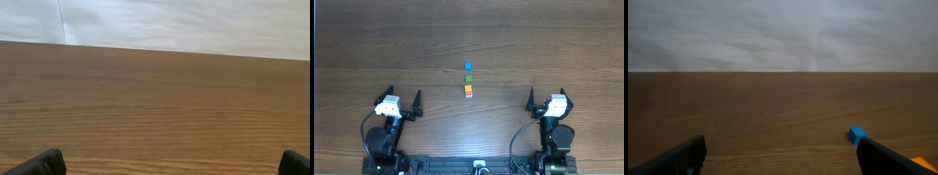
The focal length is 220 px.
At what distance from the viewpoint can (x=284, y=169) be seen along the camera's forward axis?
89mm

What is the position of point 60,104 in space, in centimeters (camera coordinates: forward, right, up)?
(40.8, -16.7, -3.1)

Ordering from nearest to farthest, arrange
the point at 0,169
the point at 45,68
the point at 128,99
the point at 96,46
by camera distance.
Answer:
the point at 0,169 → the point at 128,99 → the point at 45,68 → the point at 96,46

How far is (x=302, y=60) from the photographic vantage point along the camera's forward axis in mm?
648

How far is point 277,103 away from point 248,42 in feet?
0.78

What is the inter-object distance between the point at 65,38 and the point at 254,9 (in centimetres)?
51.0

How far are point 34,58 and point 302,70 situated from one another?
0.69 m

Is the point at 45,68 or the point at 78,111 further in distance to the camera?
the point at 45,68

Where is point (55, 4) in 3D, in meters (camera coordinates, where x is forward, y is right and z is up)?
(0.574, -0.244, 0.206)

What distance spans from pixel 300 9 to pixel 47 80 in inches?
25.11

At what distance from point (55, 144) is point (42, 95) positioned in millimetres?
137

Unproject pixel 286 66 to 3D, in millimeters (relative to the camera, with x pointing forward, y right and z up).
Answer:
(601, 370, 59)

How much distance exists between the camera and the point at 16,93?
1.408ft

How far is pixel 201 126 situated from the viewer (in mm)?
372

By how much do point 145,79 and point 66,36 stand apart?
27.5cm

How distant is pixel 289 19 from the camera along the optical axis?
1.893 ft

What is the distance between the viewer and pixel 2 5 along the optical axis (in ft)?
1.91

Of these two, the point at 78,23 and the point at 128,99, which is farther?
the point at 78,23

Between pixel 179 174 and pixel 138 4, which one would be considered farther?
pixel 138 4

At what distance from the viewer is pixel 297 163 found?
7.9cm

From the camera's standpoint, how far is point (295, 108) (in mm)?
430

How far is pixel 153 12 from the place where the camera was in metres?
0.58

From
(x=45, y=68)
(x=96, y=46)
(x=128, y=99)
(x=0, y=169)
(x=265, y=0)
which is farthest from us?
(x=96, y=46)
